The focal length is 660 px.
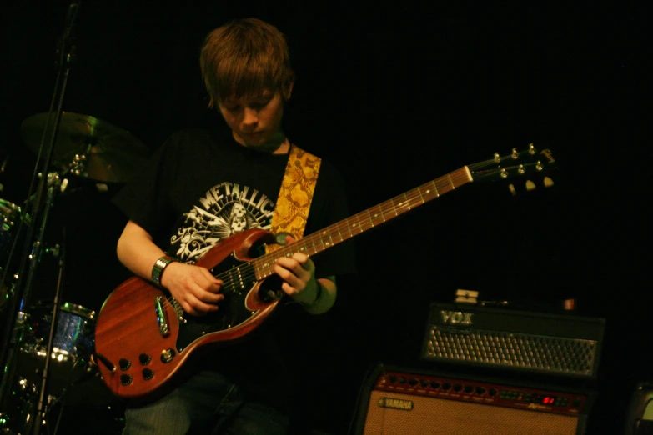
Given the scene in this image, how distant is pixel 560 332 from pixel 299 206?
1031 mm

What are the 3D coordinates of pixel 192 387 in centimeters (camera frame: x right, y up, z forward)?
(-41, -52, 200)

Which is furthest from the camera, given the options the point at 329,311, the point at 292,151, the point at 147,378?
the point at 329,311

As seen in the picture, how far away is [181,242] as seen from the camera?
2.23 meters

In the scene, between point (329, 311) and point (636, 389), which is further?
point (329, 311)

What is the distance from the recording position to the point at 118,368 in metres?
2.11

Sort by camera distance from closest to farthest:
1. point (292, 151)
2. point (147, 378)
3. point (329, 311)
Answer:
point (147, 378)
point (292, 151)
point (329, 311)

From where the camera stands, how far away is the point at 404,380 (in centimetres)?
244

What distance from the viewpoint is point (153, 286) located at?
7.31 ft

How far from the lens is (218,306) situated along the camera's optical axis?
6.75ft

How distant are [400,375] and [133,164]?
1.92 metres

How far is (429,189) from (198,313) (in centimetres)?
83

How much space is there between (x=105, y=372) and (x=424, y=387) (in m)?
1.12

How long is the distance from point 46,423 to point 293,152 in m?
1.97

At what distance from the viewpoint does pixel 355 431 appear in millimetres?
2412

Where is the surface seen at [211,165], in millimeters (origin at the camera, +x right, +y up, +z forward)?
(-401, 182, 2291)

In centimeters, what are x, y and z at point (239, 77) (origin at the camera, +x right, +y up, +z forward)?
(-29, 46, 219)

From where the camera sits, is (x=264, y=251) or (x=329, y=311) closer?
(x=264, y=251)

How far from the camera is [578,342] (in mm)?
2316

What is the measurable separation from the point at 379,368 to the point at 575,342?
71cm

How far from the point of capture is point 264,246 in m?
2.21

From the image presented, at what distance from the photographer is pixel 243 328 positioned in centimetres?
197
